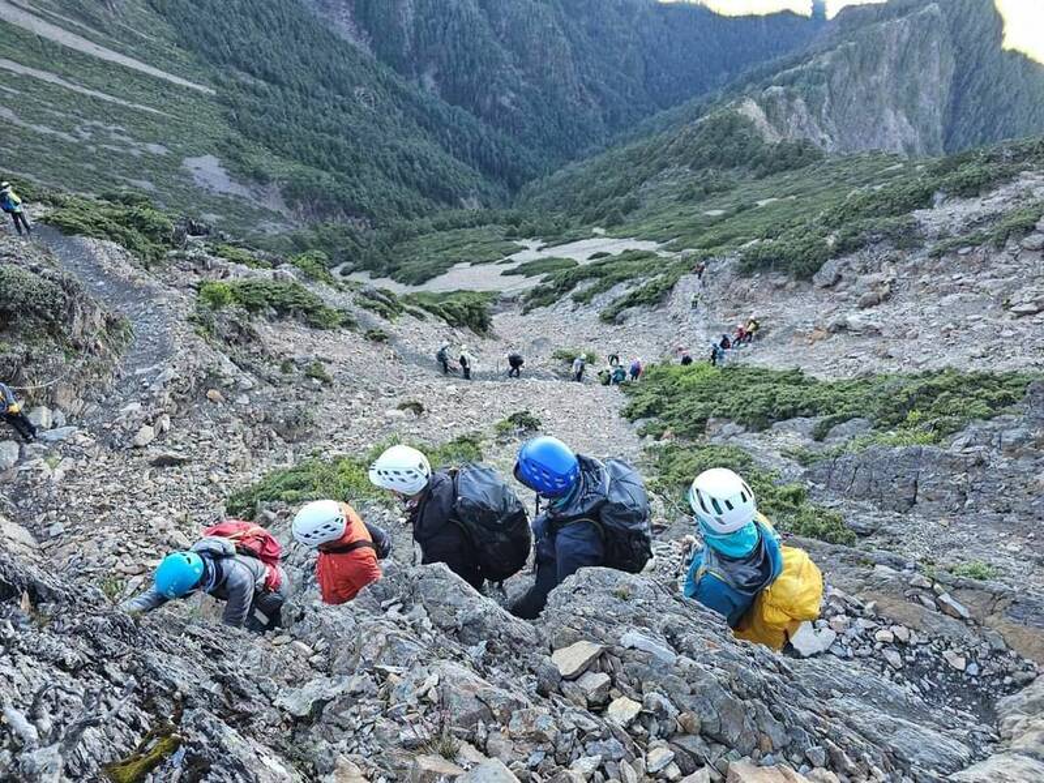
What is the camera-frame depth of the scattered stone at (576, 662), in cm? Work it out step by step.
Opposite edges: (559, 675), (602, 646)
Real span parallel to the image plane: about 35.6 cm
Span in the image = sqrt((602 - 559)^2 + (675 - 646)^2) = 52 px
Focal length: about 600 px
Depth = focal length * real span / span in the image = 600 * 35.6 / 52 = 410.8 cm
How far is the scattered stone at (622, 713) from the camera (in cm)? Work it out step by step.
Opposite edges: (632, 699), (613, 724)
Real span parallel to the image plane: about 19.5 cm
Span in the image = sqrt((632 - 613)^2 + (724 - 699)^2) = 31 px
Depth = focal length * real span / span in the image = 600 * 19.5 / 31 = 377.4 cm
